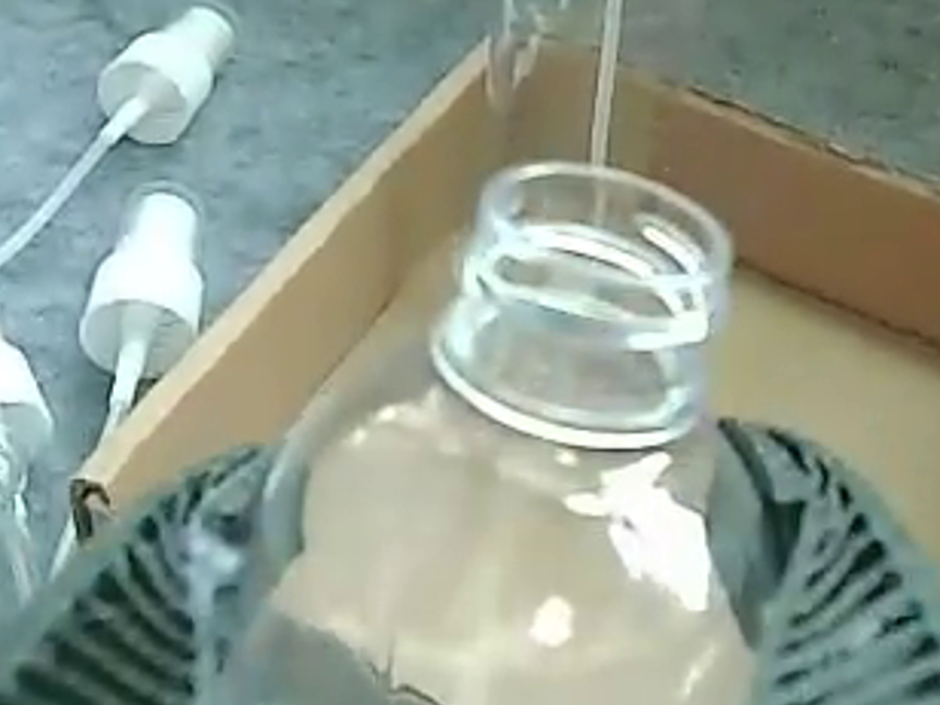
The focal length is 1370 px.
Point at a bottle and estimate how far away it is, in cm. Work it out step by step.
Pixel: (480, 682)
Endpoints: (248, 546), (737, 546)
Size in the image = 737 - 248 = 489 px
Actual size ≈ 3.8 cm
Depth = focal length * actual size / size in the image = 1370 * 3.8 / 489 = 10.6 cm
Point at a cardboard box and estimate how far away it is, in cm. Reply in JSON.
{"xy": [923, 331], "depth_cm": 31.6}
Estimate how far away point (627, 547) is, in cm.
10.5
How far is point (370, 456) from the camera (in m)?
0.110
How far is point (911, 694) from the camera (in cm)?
8.8
